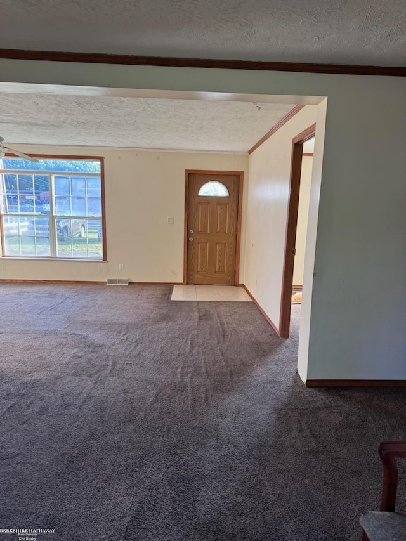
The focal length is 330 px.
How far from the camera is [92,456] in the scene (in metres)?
1.86

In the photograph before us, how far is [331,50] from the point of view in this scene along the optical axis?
6.88 ft

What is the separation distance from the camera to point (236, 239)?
238 inches

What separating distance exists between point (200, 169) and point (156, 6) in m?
4.17

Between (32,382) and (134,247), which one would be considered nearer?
(32,382)

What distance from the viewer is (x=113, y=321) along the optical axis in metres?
4.10

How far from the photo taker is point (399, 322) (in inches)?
105

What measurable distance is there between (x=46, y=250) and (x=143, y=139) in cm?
279

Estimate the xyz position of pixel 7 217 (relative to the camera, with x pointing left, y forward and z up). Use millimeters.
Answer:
(3518, 5934, 958)

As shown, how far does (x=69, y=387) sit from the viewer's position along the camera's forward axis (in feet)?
8.50

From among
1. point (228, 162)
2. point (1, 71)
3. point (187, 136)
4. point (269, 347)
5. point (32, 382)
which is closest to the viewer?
point (1, 71)

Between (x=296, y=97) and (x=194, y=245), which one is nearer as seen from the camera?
(x=296, y=97)

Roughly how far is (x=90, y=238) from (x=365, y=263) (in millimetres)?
4849

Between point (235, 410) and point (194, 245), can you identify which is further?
point (194, 245)

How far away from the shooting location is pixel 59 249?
19.9 feet

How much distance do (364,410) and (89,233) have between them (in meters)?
5.18

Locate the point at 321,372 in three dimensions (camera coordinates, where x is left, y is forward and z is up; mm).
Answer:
(-972, 2713, -839)

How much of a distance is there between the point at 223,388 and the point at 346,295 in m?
1.23

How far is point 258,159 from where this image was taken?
16.6 feet

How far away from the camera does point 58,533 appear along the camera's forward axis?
1.42 m

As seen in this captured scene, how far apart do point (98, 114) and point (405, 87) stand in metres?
2.97

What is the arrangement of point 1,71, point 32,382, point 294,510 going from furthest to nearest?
1. point 32,382
2. point 1,71
3. point 294,510

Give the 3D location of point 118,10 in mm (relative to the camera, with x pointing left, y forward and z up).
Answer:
(435, 1697, 1337)
